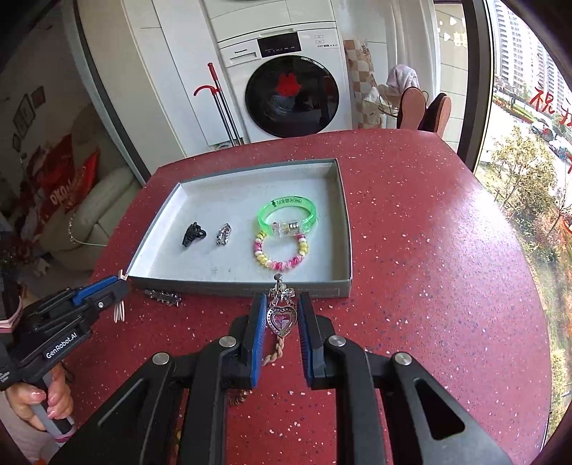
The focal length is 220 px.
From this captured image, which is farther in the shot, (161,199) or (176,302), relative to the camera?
(161,199)

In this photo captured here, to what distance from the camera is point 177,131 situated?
2.874 feet

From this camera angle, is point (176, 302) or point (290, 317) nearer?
point (290, 317)

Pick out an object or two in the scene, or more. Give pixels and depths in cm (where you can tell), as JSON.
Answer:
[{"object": "table", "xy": [429, 250], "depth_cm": 22.0}, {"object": "heart pendant", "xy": [281, 319], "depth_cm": 11.9}, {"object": "grey tray", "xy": [343, 229]}]

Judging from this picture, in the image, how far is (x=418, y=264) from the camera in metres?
0.213

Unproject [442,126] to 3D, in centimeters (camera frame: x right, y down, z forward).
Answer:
(63.7, -46.2, 59.2)

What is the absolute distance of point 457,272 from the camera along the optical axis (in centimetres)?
19.2

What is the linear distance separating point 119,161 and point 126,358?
1286mm

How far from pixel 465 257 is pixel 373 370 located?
24.1 centimetres

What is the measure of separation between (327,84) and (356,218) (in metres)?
0.996

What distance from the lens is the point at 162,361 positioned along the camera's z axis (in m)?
0.060

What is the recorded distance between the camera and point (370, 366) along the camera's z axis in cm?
6.3

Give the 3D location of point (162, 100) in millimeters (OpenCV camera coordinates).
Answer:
(-530, -650, 734)

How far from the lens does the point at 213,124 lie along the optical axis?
110.4 cm

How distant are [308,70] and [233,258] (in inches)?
41.55

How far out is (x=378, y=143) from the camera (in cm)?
38.5

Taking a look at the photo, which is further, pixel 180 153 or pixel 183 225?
pixel 180 153

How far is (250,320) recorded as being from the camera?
0.287 ft
